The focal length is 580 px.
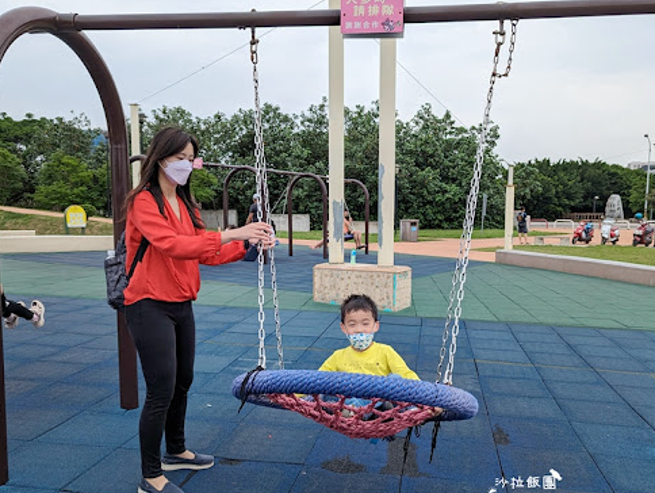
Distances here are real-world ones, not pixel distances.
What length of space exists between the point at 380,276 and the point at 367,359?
439cm

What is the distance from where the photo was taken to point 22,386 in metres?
4.18

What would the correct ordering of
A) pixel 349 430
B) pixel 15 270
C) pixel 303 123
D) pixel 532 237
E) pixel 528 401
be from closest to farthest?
pixel 349 430
pixel 528 401
pixel 15 270
pixel 532 237
pixel 303 123

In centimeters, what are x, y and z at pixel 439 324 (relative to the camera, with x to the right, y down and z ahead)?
(127, 88, 650)

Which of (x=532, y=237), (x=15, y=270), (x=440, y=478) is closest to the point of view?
(x=440, y=478)

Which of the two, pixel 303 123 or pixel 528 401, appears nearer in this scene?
pixel 528 401

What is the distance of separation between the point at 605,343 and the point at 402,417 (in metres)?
4.30

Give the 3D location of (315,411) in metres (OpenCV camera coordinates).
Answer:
(-0.04, 0.65, 2.26)

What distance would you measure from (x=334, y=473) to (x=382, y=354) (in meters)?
0.63

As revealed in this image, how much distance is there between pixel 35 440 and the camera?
127 inches

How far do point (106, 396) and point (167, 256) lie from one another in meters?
1.99

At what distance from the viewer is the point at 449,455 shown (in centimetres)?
306

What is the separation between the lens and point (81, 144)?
33190mm

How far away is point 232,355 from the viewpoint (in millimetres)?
5087

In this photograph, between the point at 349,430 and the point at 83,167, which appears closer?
the point at 349,430

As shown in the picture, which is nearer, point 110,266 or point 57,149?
point 110,266

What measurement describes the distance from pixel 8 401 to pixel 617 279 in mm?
10153

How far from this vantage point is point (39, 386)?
4.18 metres

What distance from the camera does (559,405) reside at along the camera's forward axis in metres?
3.84

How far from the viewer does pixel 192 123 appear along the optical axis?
30384 mm

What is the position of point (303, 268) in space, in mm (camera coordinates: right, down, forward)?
(-477, 460, 11849)

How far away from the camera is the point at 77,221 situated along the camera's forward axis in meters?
18.8

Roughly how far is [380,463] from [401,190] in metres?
25.7
